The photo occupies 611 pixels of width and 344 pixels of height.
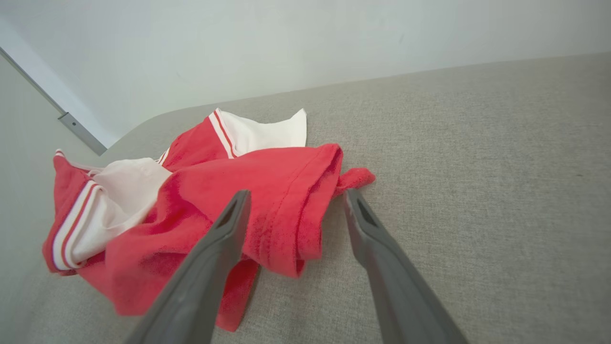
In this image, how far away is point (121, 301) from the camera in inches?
5.02

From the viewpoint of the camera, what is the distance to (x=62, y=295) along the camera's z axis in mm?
210

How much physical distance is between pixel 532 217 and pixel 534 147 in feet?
0.200

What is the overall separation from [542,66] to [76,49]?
1.060 m

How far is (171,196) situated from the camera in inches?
5.86

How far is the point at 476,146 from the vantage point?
0.571 feet

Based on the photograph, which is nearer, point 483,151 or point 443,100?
point 483,151

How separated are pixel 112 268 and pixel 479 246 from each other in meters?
0.202

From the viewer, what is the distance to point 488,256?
0.403 ft

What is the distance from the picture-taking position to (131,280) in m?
0.126

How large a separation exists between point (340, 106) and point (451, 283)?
211 mm

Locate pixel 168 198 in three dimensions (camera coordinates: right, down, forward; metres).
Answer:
(-0.087, 0.018, 0.148)

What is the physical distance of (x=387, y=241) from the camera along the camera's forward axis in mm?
78

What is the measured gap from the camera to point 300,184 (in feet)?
0.454

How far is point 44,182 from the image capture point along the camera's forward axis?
0.763m

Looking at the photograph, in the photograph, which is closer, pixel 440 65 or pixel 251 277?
pixel 251 277

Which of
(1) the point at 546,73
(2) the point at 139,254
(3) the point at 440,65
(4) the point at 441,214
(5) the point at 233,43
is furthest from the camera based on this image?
(5) the point at 233,43

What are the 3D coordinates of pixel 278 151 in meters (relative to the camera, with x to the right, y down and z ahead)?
(-0.021, -0.014, 0.181)

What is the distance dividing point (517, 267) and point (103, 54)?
0.949 metres

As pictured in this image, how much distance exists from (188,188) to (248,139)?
104mm

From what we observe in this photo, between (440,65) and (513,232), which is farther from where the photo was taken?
(440,65)

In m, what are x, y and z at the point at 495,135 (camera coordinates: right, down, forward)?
(0.145, -0.026, 0.176)

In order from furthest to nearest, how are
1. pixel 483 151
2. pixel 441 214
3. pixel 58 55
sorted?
pixel 58 55, pixel 483 151, pixel 441 214
